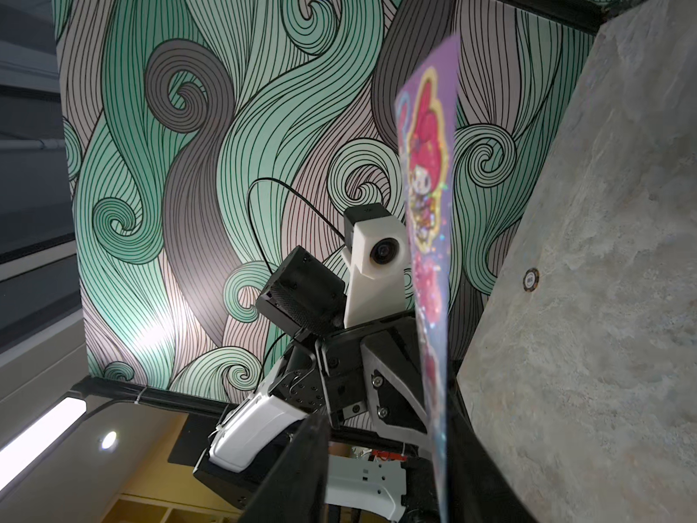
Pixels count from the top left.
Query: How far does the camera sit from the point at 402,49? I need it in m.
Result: About 0.537 m.
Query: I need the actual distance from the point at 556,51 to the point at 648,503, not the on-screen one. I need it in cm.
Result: Best guess: 62.3 cm.
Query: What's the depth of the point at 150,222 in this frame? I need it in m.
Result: Maybe 0.718 m.
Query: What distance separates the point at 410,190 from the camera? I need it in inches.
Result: It's roughly 3.1 in from the lens.
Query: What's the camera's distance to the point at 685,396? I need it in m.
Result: Depth: 0.227 m.
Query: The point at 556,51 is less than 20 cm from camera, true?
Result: no
